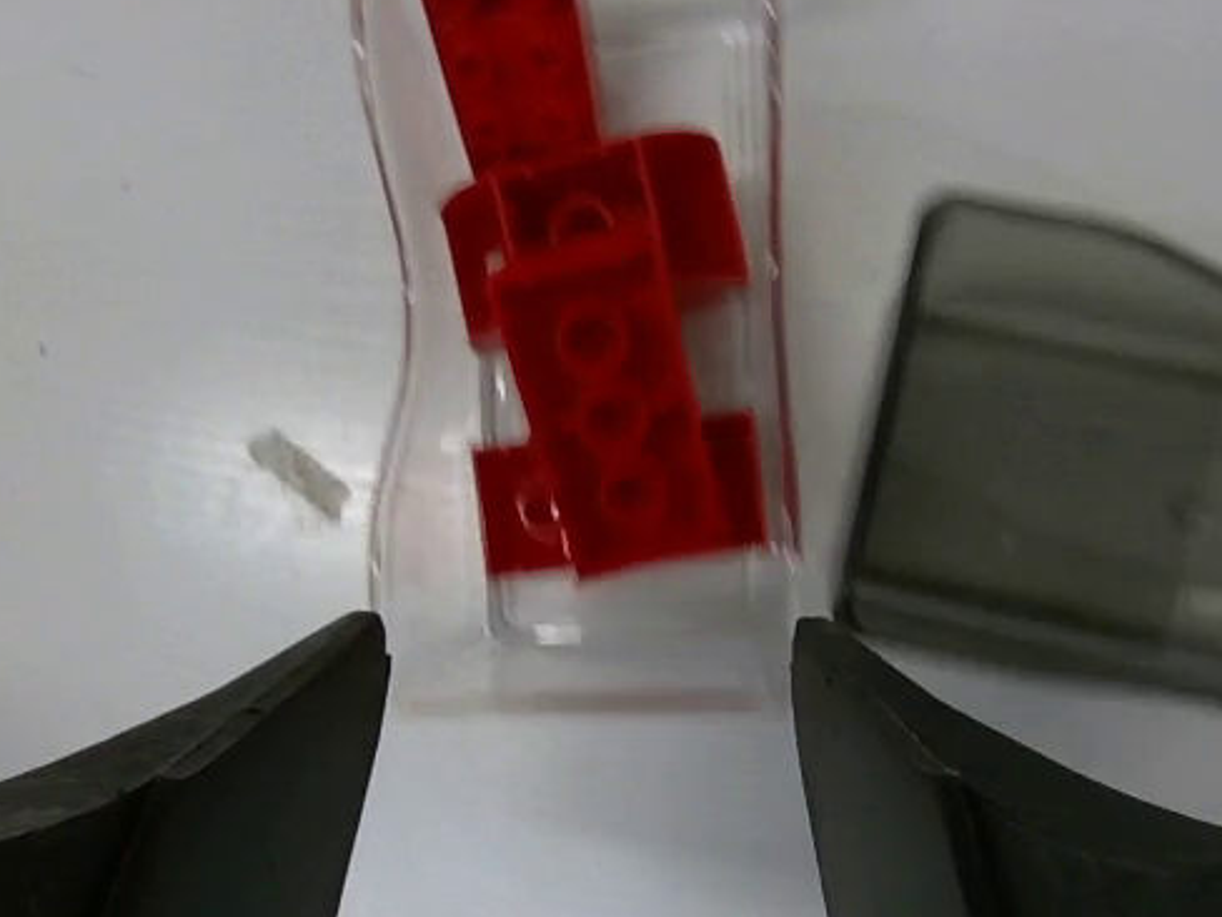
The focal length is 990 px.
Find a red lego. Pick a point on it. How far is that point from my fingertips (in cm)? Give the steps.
Where the fingertips would meet: at (584, 640), depth ≈ 14.9 cm
Red lego: at (504, 6), depth ≈ 19.2 cm
Forward = object depth − fingertip depth = 19.2 − 14.9 = 4.3 cm
Right of the fingertips ≈ -1.8 cm
Down from the fingertips ≈ -11.9 cm
Total distance = √(forward² + right² + down²) = √(4.3² + (-1.8)² + (-11.9)²) = 12.8 cm
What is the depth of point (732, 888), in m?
0.236
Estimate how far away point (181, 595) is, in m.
0.252
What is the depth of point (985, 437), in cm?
22.6
